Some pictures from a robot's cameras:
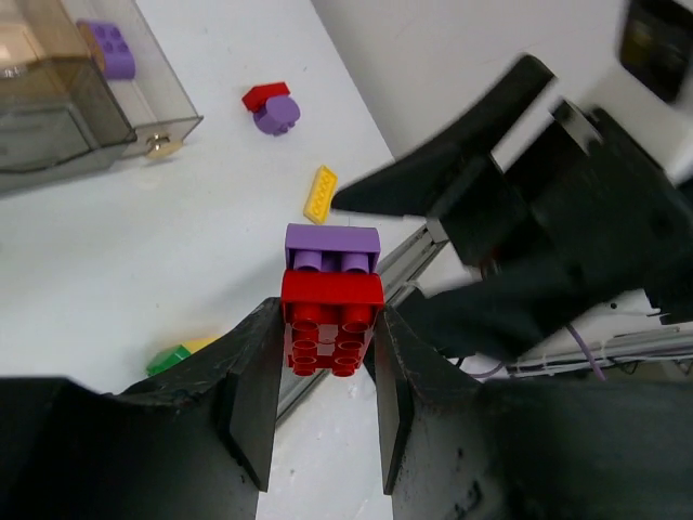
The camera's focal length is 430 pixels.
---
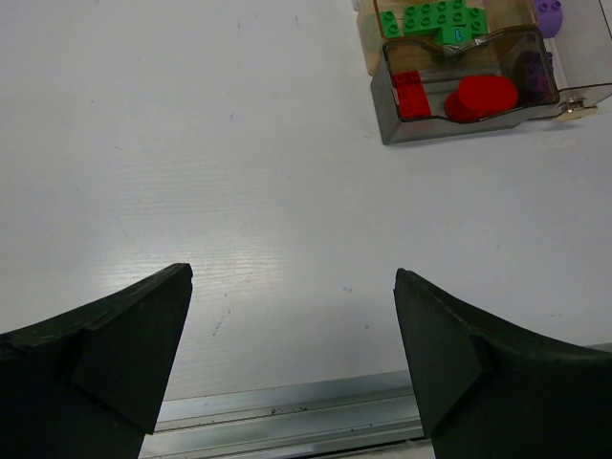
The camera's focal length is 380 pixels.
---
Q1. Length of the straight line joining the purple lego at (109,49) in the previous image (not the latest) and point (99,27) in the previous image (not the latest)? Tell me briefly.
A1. About 2.3 cm, straight-line.

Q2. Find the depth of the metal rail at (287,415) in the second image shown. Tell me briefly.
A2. 34.9 cm.

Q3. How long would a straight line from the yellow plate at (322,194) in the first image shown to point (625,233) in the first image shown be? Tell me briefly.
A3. Best guess: 48.2 cm.

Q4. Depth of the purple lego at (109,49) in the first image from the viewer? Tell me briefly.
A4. It's roughly 42.9 cm from the lens.

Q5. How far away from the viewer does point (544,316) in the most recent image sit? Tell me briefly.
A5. Point (544,316) in the most recent image sits about 38.1 cm away.

